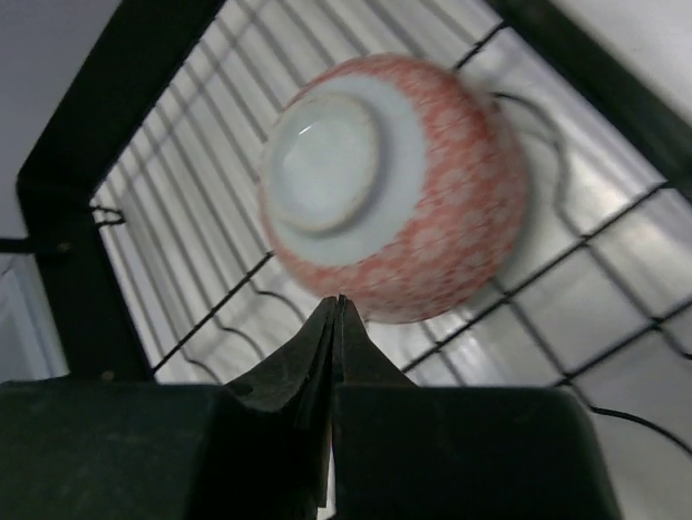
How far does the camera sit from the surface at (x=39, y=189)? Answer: 30.2 cm
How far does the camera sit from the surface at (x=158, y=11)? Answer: 26.2 cm
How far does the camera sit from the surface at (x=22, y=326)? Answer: 42.8 cm
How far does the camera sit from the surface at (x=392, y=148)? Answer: 15.2 cm
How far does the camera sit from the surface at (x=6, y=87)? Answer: 30.9 cm
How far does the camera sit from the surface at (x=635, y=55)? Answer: 17.0 cm
